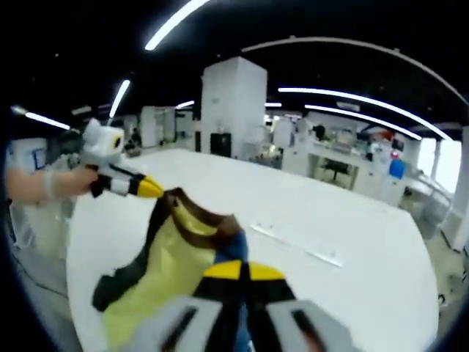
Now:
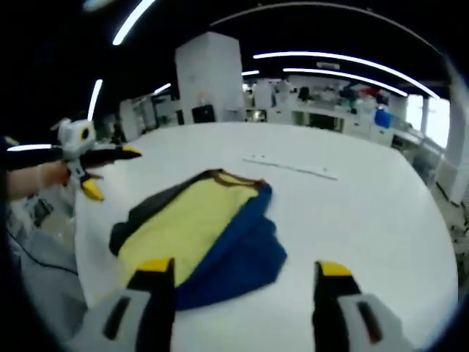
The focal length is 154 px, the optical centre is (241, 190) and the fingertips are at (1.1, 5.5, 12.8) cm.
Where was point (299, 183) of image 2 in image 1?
[301, 272]
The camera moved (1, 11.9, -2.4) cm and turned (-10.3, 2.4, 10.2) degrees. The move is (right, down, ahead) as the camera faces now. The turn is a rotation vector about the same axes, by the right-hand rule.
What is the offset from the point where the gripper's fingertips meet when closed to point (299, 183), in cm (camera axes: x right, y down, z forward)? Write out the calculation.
Same point in image 1: (301, 272)
Lens distortion: too large to triangulate
Estimated depth ≈ 35.1 cm
Right of the camera ≈ 13.8 cm
Down from the camera ≈ -1.6 cm
From the fingertips = (right, down, depth) - fingertips = (13.8, -1.6, 35.1) - (1.1, 5.5, 12.8) = (12.7, -7.1, 22.3) cm
Would the fingertips close on that exact spot? no
